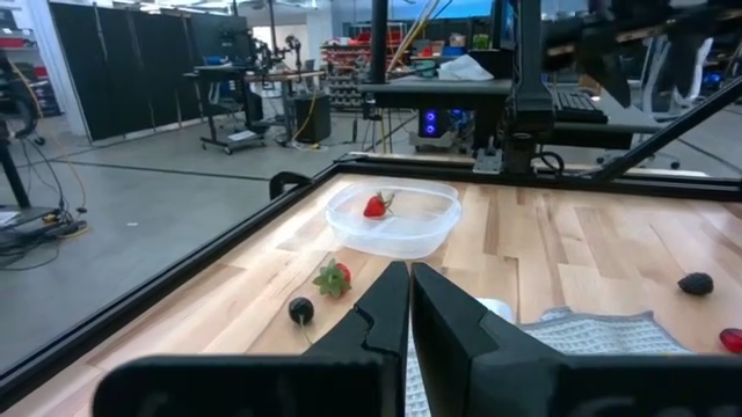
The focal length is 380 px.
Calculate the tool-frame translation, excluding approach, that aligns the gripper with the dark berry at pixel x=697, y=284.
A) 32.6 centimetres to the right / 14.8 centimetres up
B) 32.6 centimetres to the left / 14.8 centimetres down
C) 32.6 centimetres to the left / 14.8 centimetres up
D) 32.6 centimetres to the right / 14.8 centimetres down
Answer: D)
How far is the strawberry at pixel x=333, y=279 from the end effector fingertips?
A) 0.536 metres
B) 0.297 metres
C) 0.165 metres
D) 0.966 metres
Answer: B)
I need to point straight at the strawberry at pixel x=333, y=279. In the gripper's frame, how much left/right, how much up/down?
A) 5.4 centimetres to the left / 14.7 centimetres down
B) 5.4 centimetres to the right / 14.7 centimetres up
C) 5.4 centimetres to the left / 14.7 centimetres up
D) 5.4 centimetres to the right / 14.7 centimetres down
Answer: A)
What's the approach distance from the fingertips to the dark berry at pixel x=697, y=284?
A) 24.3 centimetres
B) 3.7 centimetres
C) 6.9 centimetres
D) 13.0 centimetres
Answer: A)
